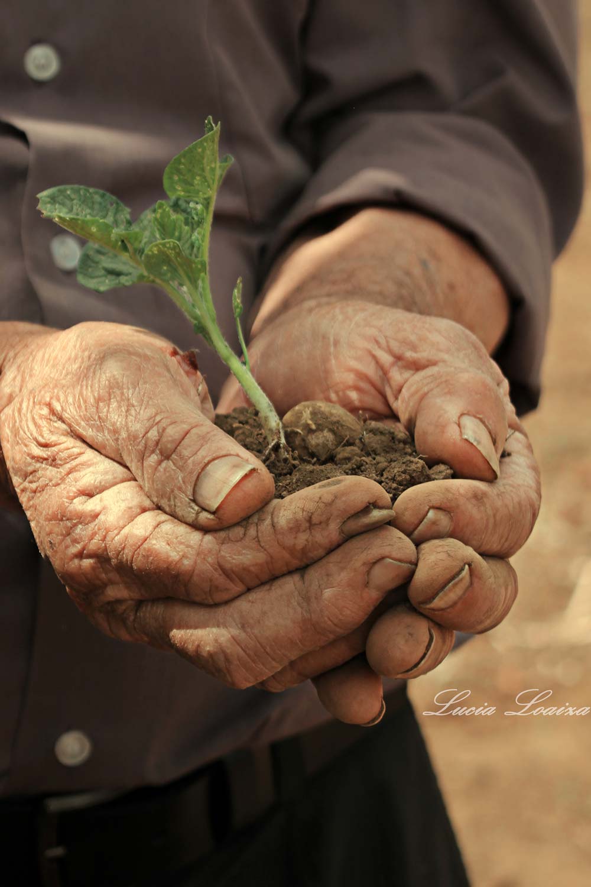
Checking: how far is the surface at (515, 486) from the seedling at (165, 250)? 124 millimetres.
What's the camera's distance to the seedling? 430 millimetres.
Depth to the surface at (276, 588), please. 382 millimetres.
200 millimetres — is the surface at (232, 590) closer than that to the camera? No.
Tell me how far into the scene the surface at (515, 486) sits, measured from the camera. 408 millimetres.
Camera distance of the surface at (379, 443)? 424 millimetres.
